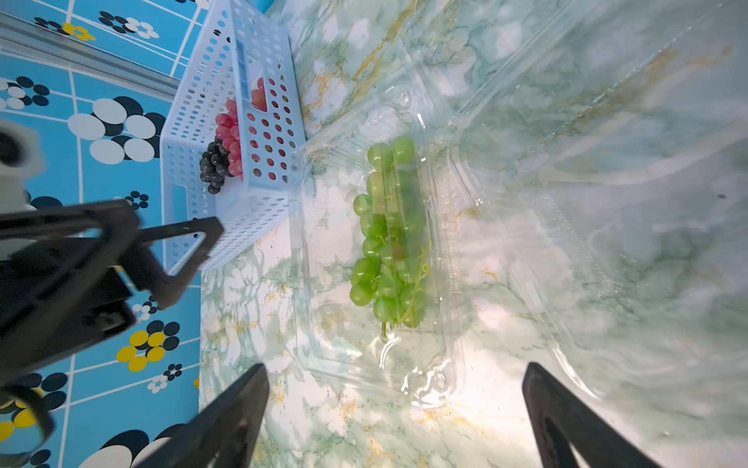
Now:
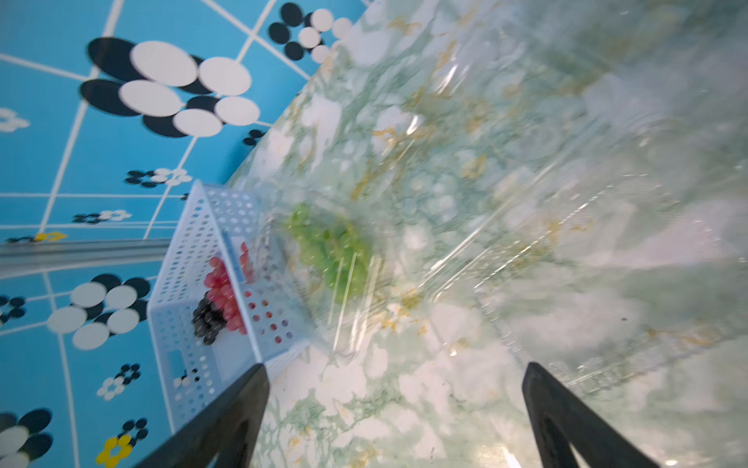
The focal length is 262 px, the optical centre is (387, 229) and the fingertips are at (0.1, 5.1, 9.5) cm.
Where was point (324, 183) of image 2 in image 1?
[360, 15]
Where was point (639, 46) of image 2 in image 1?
out of view
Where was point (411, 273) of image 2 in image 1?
[436, 126]
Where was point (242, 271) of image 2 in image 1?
[252, 105]
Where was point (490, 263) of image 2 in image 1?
[542, 114]
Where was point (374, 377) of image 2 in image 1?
[361, 243]
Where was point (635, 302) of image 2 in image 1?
out of view
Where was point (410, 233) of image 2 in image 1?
[448, 75]
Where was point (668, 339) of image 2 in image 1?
out of view
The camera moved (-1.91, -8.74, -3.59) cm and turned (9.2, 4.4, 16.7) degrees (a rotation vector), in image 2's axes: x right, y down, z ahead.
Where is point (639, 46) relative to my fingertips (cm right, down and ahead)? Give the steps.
In image 1: out of view, so can't triangulate
Depth: about 16.3 cm
Right of the camera: about 15.7 cm
Down from the camera: about -10.7 cm
Offset = (right, down, depth) - fingertips = (15.7, -10.7, 16.3) - (0.1, 5.1, 9.5) = (15.6, -15.8, 6.8) cm
Between the fingers? no
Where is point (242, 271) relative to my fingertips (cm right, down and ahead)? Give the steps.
In image 1: (252, 105)
Lens distortion: small, but non-square pixels can throw off triangulation
Depth: about 30.3 cm
Right of the camera: about -17.0 cm
Down from the camera: about 4.6 cm
Offset = (right, down, depth) - fingertips = (-17.0, 4.6, 30.3) - (0.1, 5.1, 9.5) = (-17.1, -0.5, 20.8) cm
Between the fingers? no
